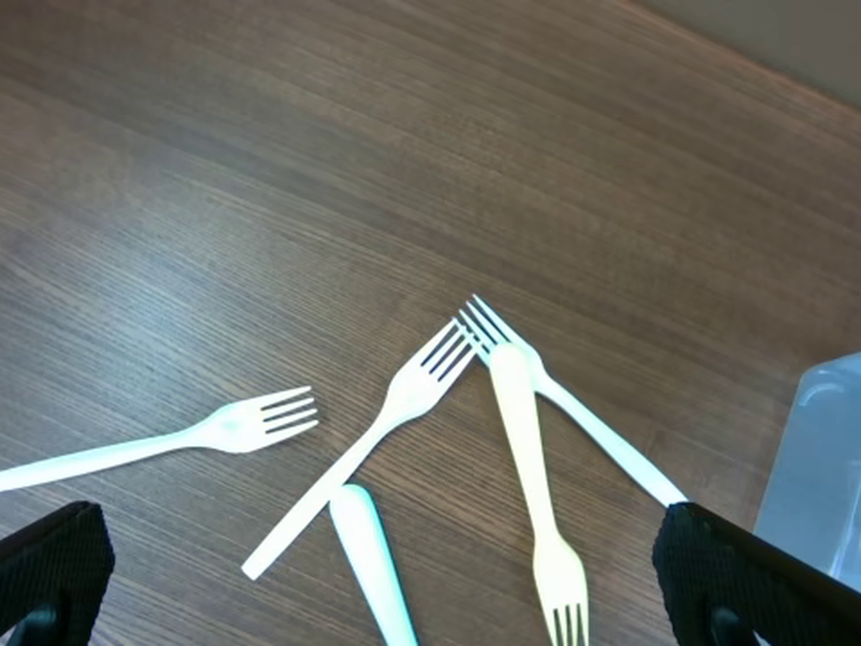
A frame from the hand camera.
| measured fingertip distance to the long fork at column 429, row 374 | 9.2 in. |
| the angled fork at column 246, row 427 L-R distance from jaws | Left 2.9 in. |
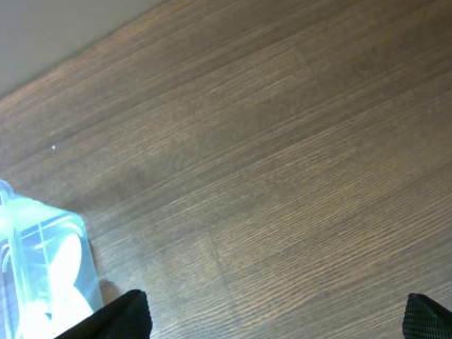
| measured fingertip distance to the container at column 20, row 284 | 9.7 in. |
